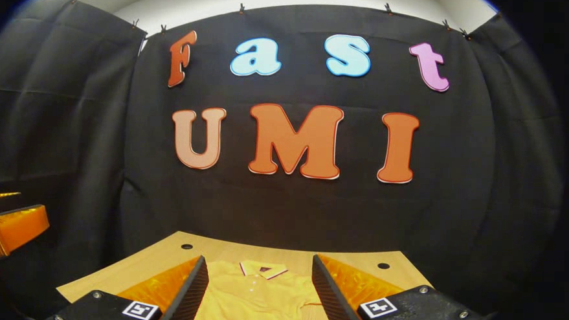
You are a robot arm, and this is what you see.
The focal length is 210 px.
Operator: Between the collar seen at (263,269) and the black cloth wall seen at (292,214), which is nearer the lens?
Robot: The collar
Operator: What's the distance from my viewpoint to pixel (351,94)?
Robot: 0.806m
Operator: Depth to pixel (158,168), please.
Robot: 0.882m
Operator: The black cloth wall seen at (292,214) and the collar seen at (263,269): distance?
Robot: 0.290m
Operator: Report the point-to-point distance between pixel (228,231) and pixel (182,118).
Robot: 0.641m
